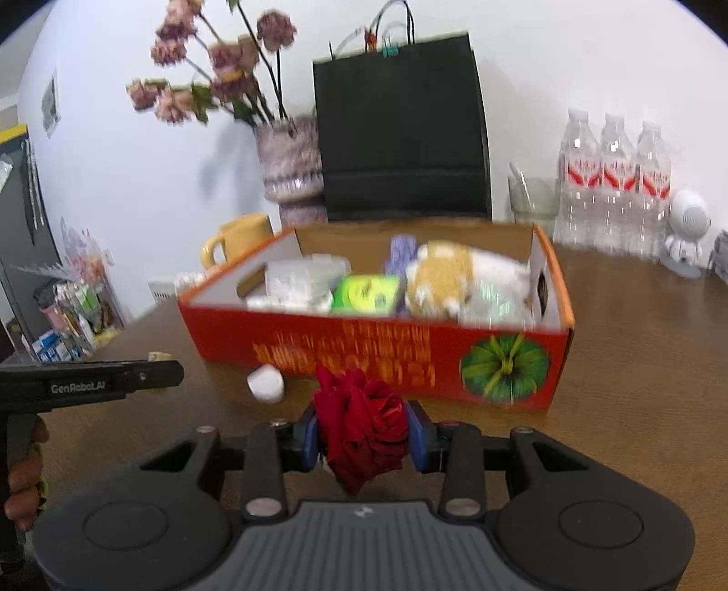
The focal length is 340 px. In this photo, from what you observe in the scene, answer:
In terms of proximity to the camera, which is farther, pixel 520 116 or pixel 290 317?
pixel 520 116

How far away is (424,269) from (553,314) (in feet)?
0.399

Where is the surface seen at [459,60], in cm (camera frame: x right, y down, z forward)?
(12.2, -34.6, 32.4)

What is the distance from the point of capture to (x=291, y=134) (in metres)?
0.486

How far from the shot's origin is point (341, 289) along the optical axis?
34.8cm

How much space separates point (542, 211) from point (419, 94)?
0.257 m

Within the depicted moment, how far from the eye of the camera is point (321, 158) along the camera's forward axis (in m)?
0.533

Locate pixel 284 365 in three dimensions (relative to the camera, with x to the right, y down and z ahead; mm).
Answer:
(-67, 31, 276)

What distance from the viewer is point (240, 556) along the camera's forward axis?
41 mm

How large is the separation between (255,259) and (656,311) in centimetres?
49.0

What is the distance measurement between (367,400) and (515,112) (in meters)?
0.527

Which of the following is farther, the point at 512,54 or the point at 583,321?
the point at 512,54

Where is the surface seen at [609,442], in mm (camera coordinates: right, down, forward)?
(165, 77, 175)

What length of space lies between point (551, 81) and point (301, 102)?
0.460 metres

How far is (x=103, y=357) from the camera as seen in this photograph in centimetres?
37.7

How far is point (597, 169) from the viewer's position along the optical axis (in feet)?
1.204

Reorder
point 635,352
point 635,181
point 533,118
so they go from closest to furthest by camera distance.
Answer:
point 635,352, point 635,181, point 533,118

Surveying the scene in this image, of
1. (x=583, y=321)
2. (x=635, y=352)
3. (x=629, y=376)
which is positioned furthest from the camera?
(x=583, y=321)

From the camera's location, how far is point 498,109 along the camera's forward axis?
429 millimetres

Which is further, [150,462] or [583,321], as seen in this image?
[583,321]

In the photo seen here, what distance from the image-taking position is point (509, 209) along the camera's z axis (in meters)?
0.517

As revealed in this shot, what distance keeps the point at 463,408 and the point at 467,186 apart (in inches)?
12.74

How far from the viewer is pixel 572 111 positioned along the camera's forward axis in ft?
1.154
